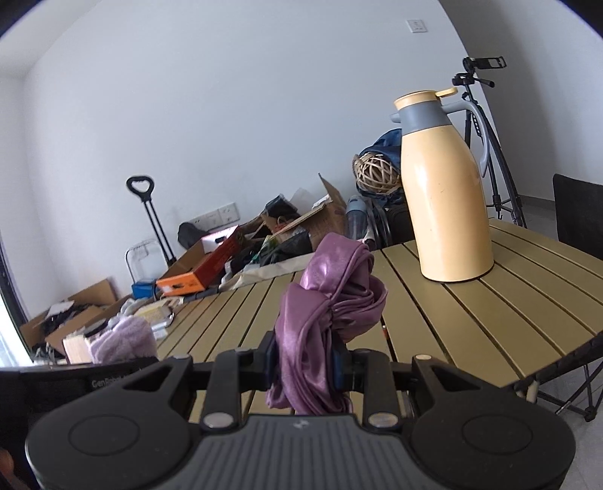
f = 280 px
Need depth of the table at (471,324) from the camera. (in centimeters) Just the number. 30.7
Are the camera and the crumpled purple satin cloth at (332,302) separated by more than 7.6 centimetres? Yes
Can you tell me which is farther away, pixel (406,372) or pixel (378,54)? pixel (378,54)
camera to pixel (192,106) distance pls
(in centimeters) Just the number. 116.2
Is pixel (75,305) less than 65 centimetres out from the lens? No
What depth does the camera see pixel (379,273) at, in centimeters? Just the number. 57.8
Between pixel (283,84) and pixel (305,315), what's closest to the camera? pixel (305,315)
